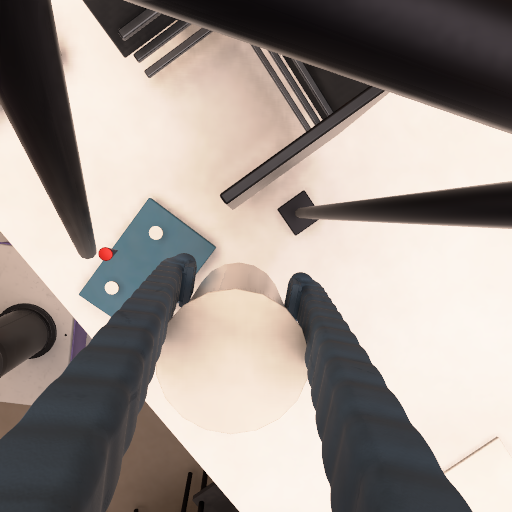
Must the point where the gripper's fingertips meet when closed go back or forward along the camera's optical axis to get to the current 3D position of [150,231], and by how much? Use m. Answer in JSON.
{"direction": "forward", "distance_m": 0.130}

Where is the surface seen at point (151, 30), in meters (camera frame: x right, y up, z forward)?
(-0.116, 0.251, 0.332)

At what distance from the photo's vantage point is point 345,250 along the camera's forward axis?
0.467m

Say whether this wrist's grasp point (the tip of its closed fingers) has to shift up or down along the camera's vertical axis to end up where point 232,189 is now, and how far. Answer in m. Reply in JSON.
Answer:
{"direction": "up", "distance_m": 0.073}

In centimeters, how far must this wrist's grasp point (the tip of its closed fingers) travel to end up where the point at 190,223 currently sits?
18.8

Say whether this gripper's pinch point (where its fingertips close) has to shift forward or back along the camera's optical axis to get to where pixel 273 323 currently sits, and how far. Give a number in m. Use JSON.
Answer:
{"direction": "back", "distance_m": 0.113}

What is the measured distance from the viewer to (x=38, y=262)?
17.48 inches

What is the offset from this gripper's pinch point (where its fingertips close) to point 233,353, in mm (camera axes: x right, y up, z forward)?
(1, -30, -111)

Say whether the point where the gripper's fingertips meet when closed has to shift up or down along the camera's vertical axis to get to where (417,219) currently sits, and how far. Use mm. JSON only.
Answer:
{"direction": "up", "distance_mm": 49}

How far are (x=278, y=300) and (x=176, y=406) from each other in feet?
0.329

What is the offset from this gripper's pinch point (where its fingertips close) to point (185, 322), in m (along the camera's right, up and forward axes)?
(-0.029, -0.010, -0.115)

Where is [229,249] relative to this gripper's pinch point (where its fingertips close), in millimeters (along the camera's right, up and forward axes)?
(-26, 42, 156)

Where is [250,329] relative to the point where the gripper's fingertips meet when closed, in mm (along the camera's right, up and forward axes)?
(12, -15, -113)

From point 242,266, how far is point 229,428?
14.1 cm

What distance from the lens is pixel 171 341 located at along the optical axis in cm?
18.7

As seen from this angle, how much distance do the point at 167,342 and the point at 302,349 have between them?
0.086 meters

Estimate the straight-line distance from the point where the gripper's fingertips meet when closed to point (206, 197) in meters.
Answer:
0.195

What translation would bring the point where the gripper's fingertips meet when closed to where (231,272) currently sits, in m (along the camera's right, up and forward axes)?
(-0.007, 0.017, -0.038)

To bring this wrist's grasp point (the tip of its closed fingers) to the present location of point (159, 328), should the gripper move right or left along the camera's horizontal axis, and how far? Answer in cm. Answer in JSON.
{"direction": "left", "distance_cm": 3.0}

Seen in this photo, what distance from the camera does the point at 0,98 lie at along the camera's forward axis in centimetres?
6.4
